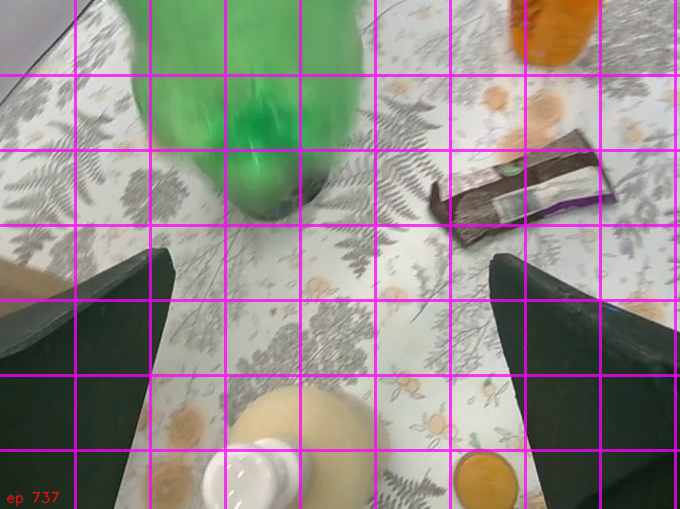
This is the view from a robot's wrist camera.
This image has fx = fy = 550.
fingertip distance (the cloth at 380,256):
27.1 cm
